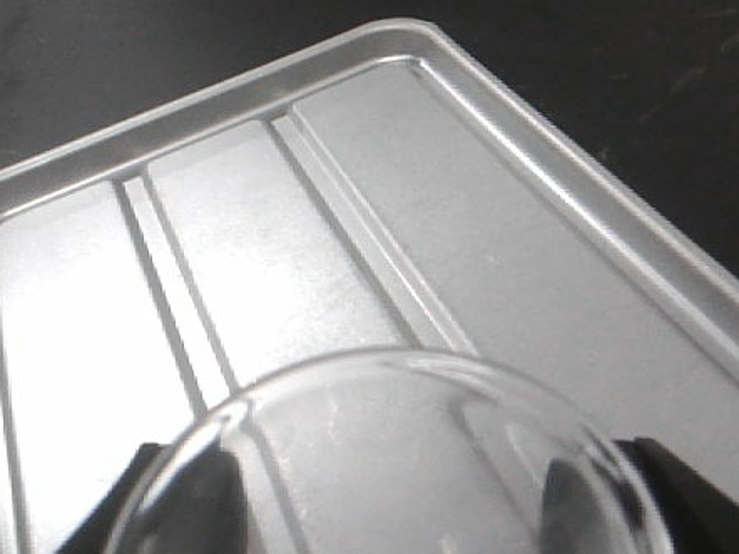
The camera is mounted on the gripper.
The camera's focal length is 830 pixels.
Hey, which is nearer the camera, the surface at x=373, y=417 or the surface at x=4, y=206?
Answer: Measured from the camera, the closer of the surface at x=373, y=417 and the surface at x=4, y=206 is the surface at x=373, y=417.
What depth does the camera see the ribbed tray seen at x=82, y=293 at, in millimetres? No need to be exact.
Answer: The estimated depth of the ribbed tray seen at x=82, y=293 from the camera is 202 mm.
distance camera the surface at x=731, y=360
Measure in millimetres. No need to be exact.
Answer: Measured from the camera, the surface at x=731, y=360 is 147 mm away.
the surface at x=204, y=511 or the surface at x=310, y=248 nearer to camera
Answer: Measured from the camera, the closer of the surface at x=204, y=511 and the surface at x=310, y=248 is the surface at x=204, y=511.
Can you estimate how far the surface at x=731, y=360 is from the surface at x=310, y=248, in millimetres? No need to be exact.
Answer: From the surface at x=310, y=248 to the surface at x=731, y=360 it is 95 mm.
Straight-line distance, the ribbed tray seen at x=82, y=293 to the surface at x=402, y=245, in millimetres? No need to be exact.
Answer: The Euclidean distance from the ribbed tray seen at x=82, y=293 to the surface at x=402, y=245 measures 78 mm.
